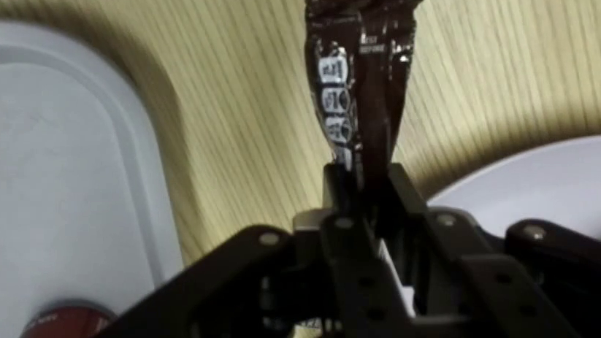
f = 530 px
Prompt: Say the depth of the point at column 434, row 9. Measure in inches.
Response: 8.9 in.

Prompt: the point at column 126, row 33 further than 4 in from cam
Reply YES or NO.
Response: YES.

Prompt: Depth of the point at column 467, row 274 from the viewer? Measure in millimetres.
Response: 102 mm.

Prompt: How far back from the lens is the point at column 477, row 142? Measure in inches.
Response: 10.2 in.

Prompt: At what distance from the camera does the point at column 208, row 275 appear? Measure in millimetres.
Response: 108 mm.

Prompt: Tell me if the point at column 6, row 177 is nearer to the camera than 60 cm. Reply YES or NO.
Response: YES.

